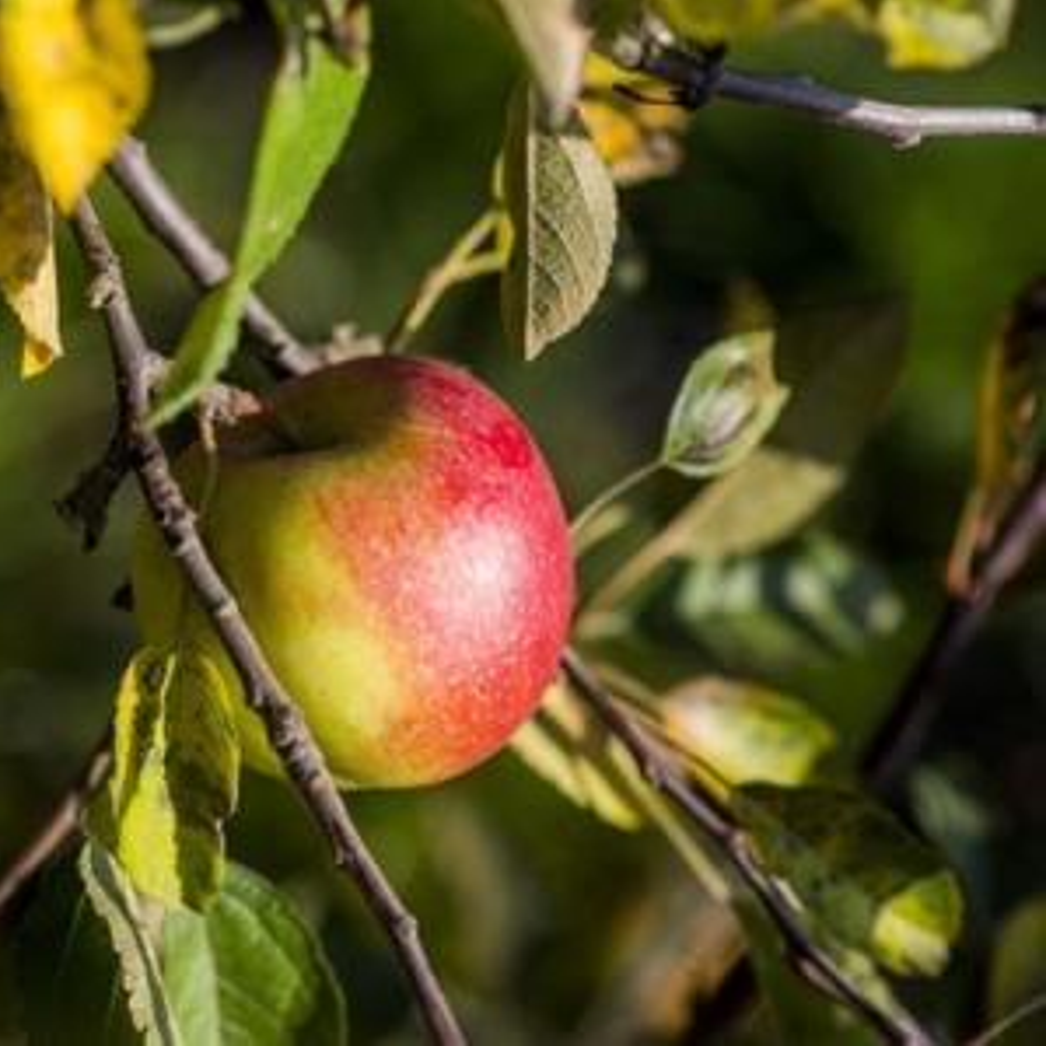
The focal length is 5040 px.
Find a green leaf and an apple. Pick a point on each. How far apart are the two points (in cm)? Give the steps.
Green leaf: pixel (550, 225), depth: about 79.1 cm
Apple: pixel (379, 564), depth: about 81.9 cm
Gap in the image plane: about 5.9 cm
Depth gap = 81.9 - 79.1 = 2.8 cm
Straight-line distance = sqrt(gap in the image plane^2 + depth gap^2) = sqrt(5.9^2 + 2.8^2) = 6.5 cm
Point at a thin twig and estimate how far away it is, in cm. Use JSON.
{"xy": [201, 253], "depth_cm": 91.1}
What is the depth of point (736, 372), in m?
0.94
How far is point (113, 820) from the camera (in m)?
0.80
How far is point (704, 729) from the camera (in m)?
0.97
